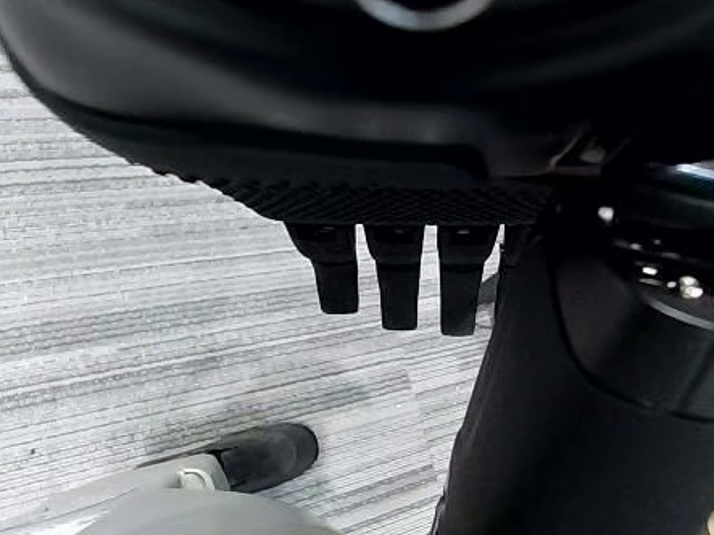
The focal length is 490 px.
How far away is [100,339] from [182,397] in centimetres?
9.9

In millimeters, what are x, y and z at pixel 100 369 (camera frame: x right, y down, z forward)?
(-254, 106, 540)

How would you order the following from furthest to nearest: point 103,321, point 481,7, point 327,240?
1. point 103,321
2. point 327,240
3. point 481,7

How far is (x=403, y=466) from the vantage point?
1.832ft

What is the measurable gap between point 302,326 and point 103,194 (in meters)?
0.24

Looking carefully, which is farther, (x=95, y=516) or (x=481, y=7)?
(x=95, y=516)

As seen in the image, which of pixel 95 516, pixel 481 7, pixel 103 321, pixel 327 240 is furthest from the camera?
pixel 103 321

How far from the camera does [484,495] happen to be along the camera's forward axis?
2.54 inches

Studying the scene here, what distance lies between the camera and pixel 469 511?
67 mm

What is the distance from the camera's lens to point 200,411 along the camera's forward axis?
21.29 inches

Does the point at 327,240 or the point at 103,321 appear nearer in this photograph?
the point at 327,240

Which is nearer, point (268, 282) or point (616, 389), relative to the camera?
point (616, 389)

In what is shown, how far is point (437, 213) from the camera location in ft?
0.27

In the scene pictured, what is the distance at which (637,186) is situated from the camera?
54 mm

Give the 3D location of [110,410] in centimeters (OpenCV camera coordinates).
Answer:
(-24.4, 14.6, 53.3)

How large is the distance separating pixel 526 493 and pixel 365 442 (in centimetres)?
52.8

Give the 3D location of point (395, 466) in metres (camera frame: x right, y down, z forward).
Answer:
(0.045, 0.234, 0.557)

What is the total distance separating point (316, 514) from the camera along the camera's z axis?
1.749ft

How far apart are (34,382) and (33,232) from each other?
5.92 inches

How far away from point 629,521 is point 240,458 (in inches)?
20.28

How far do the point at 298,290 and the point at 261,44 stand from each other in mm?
539

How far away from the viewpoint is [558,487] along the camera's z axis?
5.5 cm

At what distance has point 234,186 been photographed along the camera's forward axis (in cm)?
7.4
